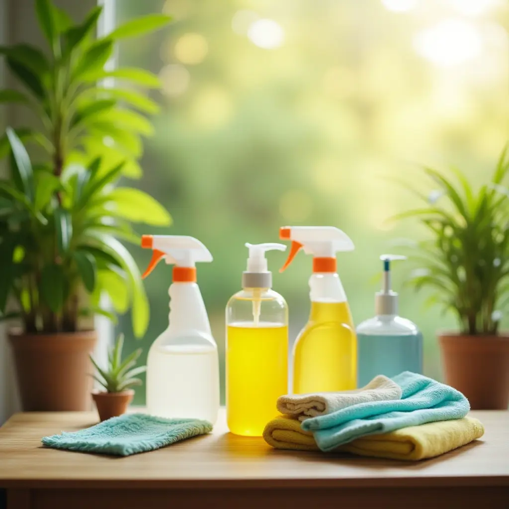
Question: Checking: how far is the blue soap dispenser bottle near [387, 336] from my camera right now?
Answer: 146 centimeters

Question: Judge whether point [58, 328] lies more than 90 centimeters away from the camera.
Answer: Yes

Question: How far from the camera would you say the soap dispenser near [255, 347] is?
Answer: 137 centimeters

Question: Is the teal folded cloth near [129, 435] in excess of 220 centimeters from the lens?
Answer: No

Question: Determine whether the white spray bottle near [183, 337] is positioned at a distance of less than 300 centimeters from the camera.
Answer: Yes

